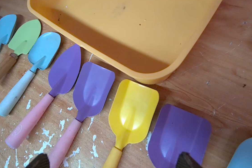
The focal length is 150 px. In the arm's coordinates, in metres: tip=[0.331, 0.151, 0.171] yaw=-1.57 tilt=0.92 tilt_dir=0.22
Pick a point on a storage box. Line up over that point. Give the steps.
Storage box: at (153, 80)
Going straight down, the gripper lands at: (142, 154)
Gap right in the image: about 0.029 m
Gap up in the image: about 0.085 m
Image right, in the arm's axes = (cos(yaw), sin(yaw)) = (cos(-1.57), sin(-1.57)) = (0.001, -1.000)
Image up, in the arm's axes = (-sin(yaw), cos(yaw)) = (1.000, 0.001)
Move = gap right * image right + gap up * image up = 0.029 * (0.001, -1.000) + 0.085 * (1.000, 0.001) = (0.085, -0.029) m
New position = tip + move = (0.331, 0.151) + (0.085, -0.029) = (0.416, 0.122) m
Length of the move = sqrt(0.085^2 + (-0.029)^2) = 0.090 m
Lined up before moving (within 0.02 m)? 0.090 >= 0.02, so no
